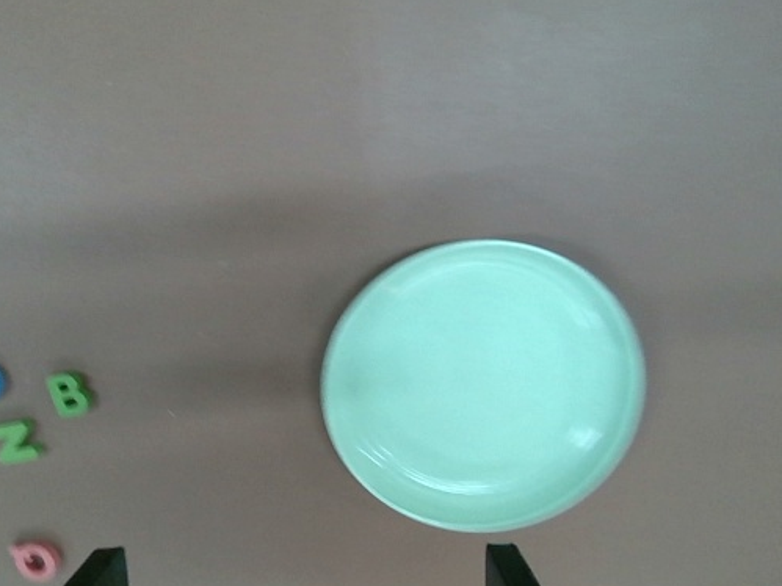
I'm about to grab the pale mint green plate. How wide is it? No need to be exact.
~201 mm
